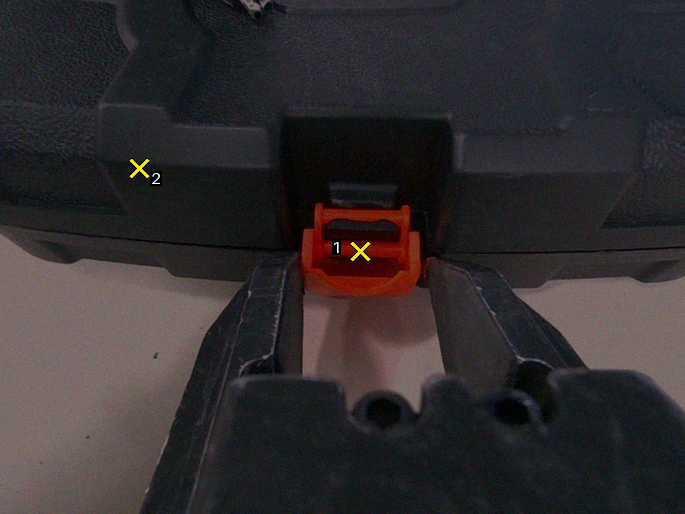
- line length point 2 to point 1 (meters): 0.050
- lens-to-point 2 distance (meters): 0.084
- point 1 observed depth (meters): 0.100
